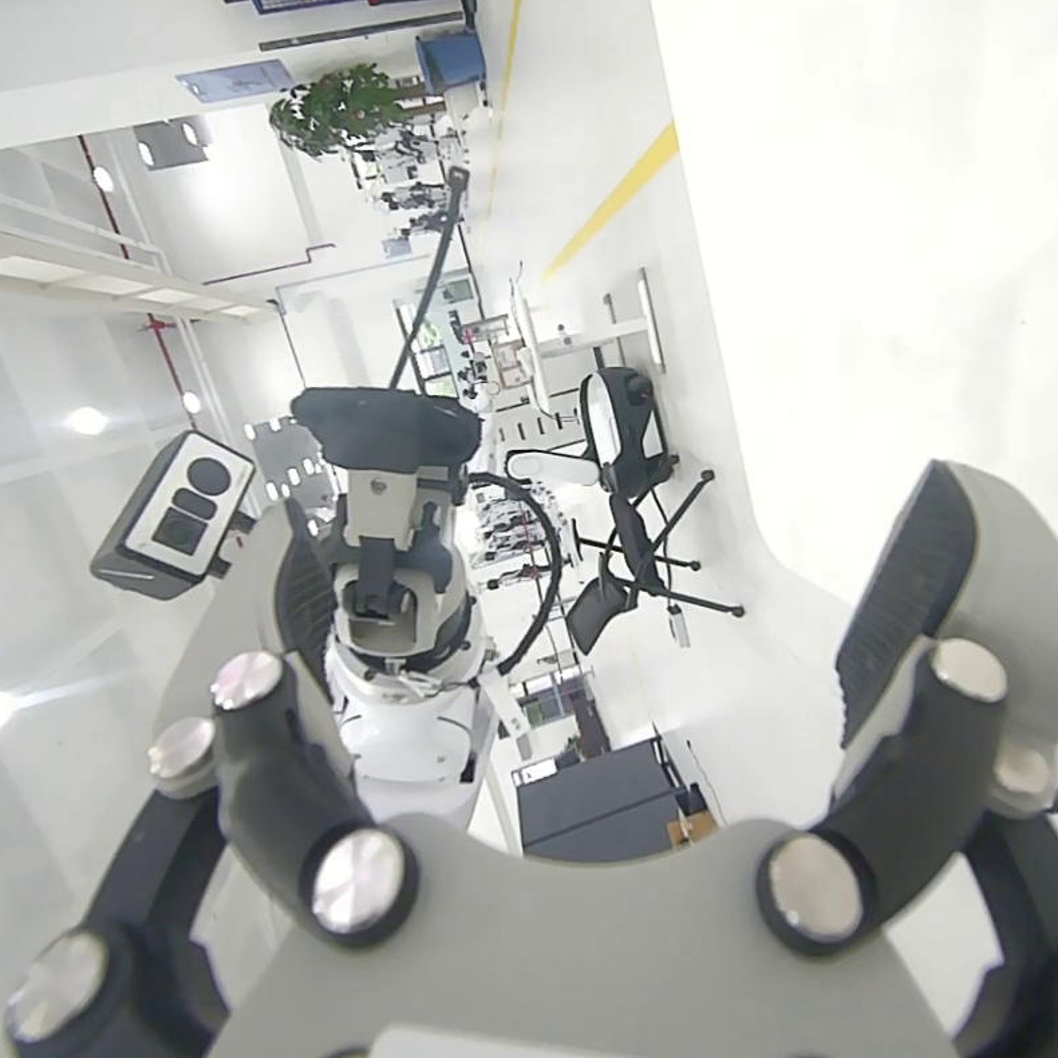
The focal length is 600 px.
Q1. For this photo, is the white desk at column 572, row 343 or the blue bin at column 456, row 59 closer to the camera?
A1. The white desk.

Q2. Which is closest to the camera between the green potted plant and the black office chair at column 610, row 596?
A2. The black office chair.

